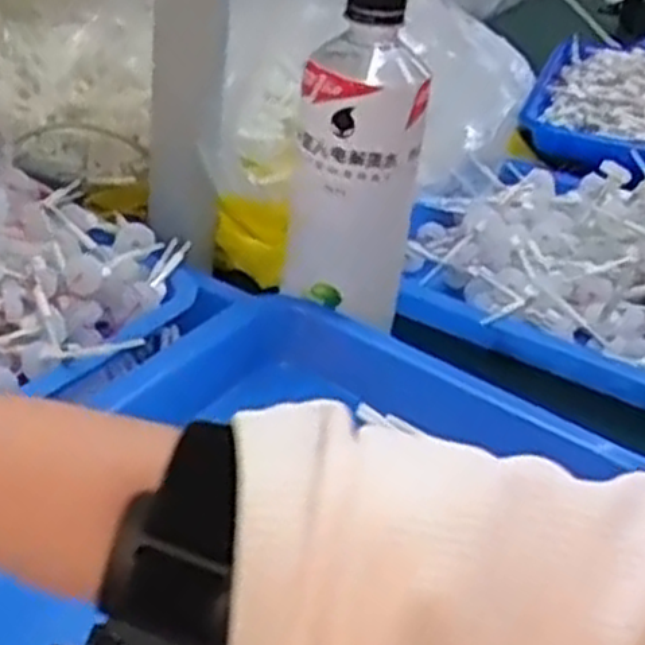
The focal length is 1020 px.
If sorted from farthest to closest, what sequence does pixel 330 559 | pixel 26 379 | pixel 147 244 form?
pixel 147 244, pixel 26 379, pixel 330 559

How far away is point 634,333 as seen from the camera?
61.0 centimetres

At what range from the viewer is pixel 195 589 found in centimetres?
24.0

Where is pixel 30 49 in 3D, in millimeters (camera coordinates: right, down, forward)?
(-188, -176, 646)

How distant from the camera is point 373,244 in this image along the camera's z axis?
535 mm

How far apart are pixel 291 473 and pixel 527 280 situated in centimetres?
40.1

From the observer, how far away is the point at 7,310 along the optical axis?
0.50 meters

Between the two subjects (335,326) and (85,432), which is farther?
(335,326)

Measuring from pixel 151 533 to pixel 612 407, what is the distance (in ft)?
1.34

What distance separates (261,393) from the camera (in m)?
0.54

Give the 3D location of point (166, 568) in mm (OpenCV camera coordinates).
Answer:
(-37, 58, 241)

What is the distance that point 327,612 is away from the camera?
23.1cm

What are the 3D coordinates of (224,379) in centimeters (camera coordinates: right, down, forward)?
(-5.2, 3.0, 53.7)

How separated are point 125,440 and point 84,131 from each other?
1.348 feet

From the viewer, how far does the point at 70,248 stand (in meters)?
0.55

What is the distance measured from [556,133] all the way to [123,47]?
1.173 ft

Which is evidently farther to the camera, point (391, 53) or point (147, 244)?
point (147, 244)

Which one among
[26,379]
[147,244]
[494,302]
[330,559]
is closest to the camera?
[330,559]

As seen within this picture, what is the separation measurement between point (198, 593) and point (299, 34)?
52.5cm

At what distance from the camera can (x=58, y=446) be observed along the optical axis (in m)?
0.25

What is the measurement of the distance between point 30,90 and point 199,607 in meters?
0.48

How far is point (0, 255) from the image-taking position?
50.2cm

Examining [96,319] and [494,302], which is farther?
[494,302]
